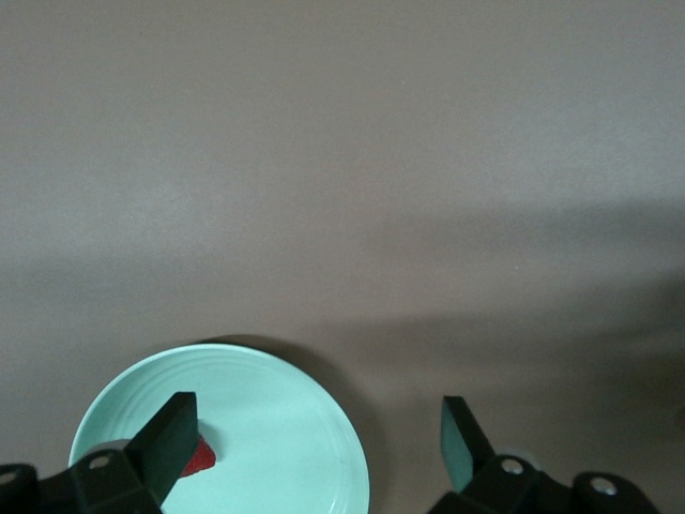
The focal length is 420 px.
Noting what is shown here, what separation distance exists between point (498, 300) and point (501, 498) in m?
0.204

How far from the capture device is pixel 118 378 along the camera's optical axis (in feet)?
0.865

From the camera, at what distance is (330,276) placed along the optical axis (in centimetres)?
28.2

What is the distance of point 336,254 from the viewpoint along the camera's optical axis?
0.920ft

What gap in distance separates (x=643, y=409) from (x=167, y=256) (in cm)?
34.7

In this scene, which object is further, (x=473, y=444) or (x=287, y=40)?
(x=287, y=40)

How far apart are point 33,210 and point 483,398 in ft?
1.103

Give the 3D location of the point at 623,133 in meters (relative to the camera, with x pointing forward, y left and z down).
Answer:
(0.269, -0.182, -0.084)

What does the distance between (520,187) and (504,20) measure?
0.351 feet

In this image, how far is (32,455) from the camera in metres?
0.300

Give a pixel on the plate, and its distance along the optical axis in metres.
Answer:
(301,427), 0.285 metres

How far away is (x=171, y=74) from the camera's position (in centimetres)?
27.1

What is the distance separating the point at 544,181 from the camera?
0.273 m

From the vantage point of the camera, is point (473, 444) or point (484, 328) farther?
point (484, 328)

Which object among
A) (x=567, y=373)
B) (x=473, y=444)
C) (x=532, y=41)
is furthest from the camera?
(x=567, y=373)

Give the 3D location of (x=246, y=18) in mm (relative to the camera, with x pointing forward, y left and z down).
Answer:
(266, 64, -157)

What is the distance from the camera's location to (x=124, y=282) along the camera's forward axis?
285 mm

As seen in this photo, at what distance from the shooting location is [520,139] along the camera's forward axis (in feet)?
0.888
